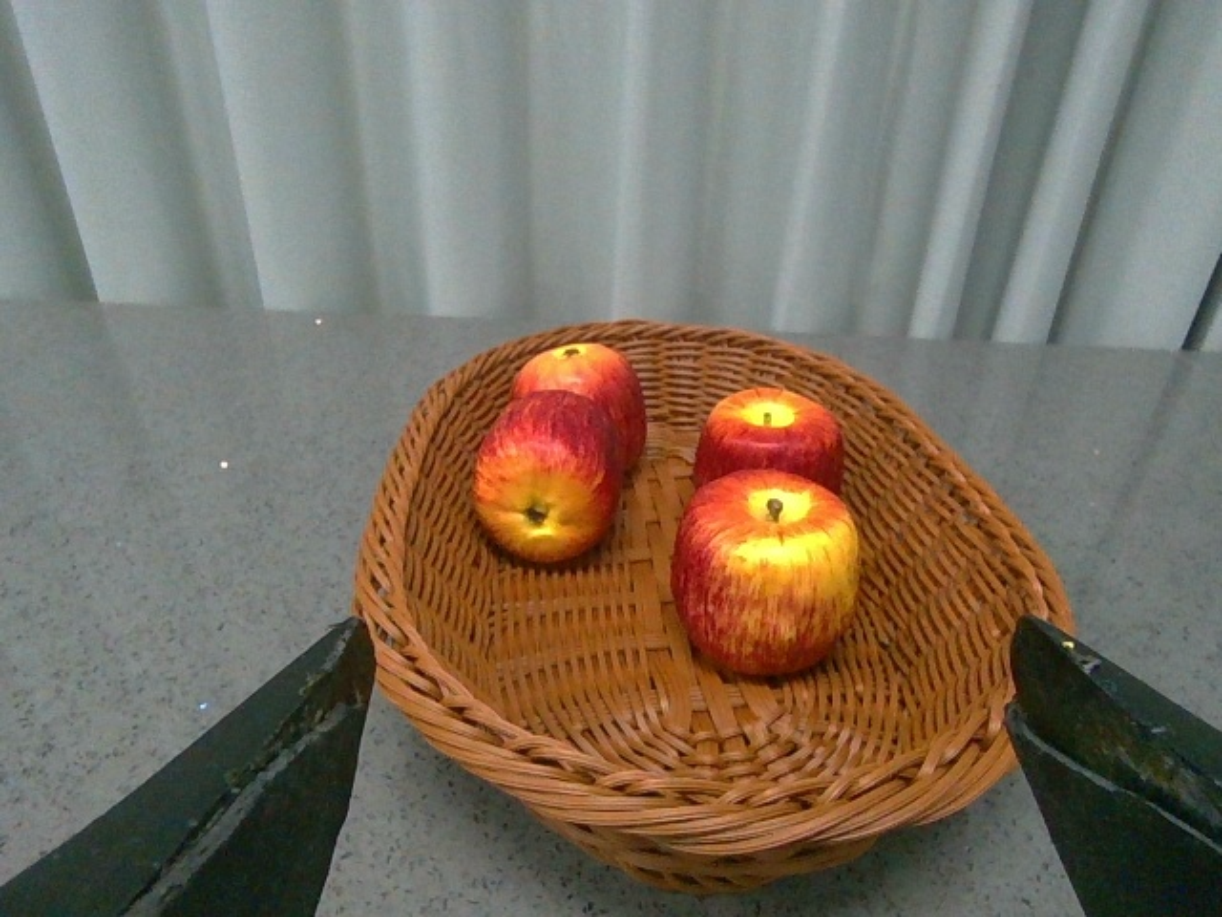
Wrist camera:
The apple located at [766, 564] measures 6.5 cm across.
